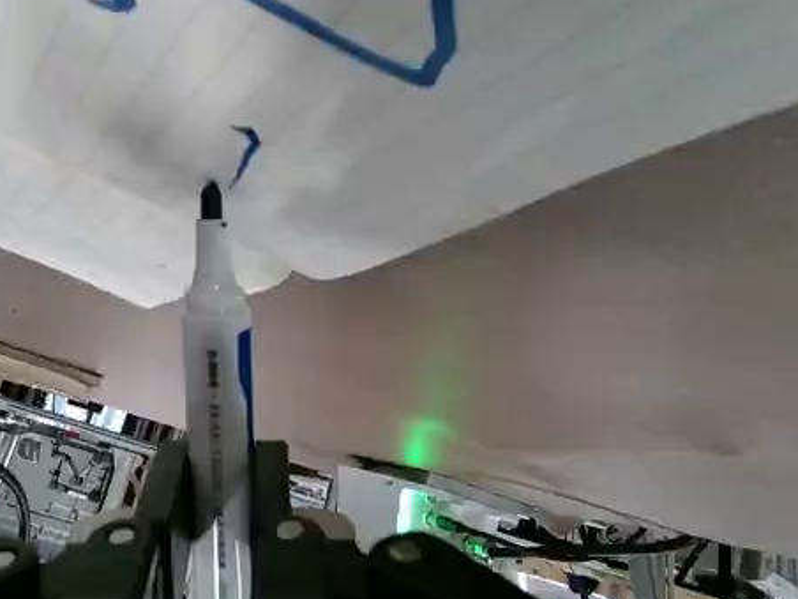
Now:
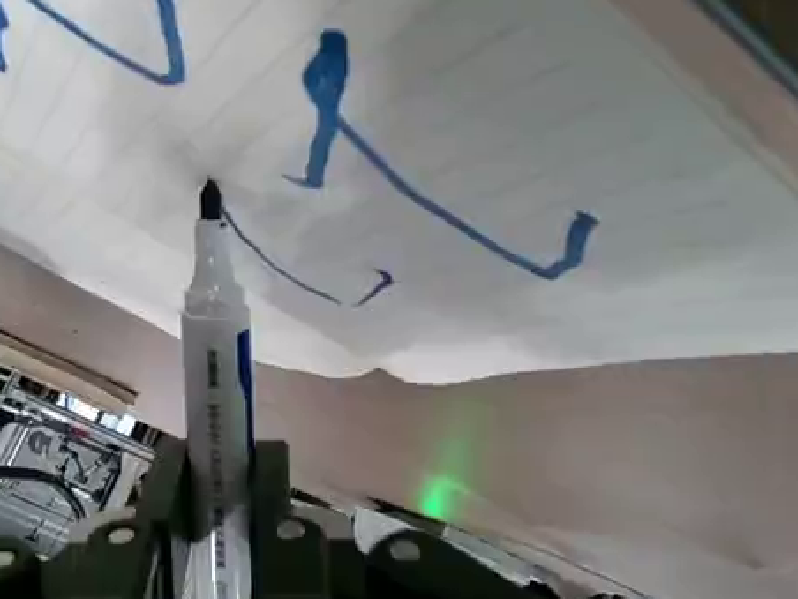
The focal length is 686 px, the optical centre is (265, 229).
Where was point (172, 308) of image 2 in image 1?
[77, 245]
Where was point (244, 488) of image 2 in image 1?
moved
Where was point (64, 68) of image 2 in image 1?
out of view
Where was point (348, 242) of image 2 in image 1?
[203, 84]
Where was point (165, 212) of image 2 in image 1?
[5, 96]
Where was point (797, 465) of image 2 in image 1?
[759, 314]
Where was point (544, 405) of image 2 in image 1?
[485, 294]
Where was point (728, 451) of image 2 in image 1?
[685, 312]
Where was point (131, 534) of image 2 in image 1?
on the gripper
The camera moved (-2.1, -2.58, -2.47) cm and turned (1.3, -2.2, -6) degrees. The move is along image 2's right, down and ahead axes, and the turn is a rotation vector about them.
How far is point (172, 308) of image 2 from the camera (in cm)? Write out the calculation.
In image 1: (77, 245)
Lens distortion: small
With the camera's turn undone = (77, 245) rotated by (-1.3, 2.2, 6) degrees = (103, 242)
Parallax in x = 103 - 172 = -69 px
Pixels from centre = 103 - 265 = -162 px
Depth = (focal length × move right - pixels from centre × move ahead) / parallax = (686 × (-2.1) - (-162) × (-2.47)) / (-69) = (-1440.6 - 400.14) / (-69) = -1840.74 / (-69) = 26.7 cm
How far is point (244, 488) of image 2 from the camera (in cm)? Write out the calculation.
In image 1: it moved, so can't triangulate
Depth ≈ 13.9 cm
